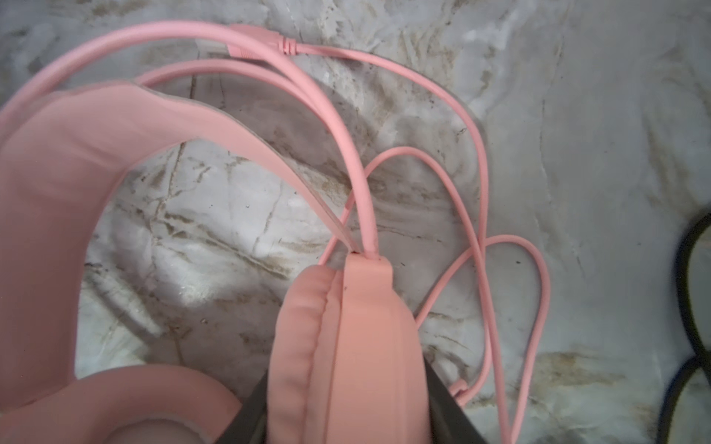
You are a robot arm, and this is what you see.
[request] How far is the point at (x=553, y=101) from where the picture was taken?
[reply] About 145 millimeters.
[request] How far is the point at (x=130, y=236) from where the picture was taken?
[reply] About 145 millimeters.
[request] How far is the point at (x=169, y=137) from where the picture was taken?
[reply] About 131 millimeters.
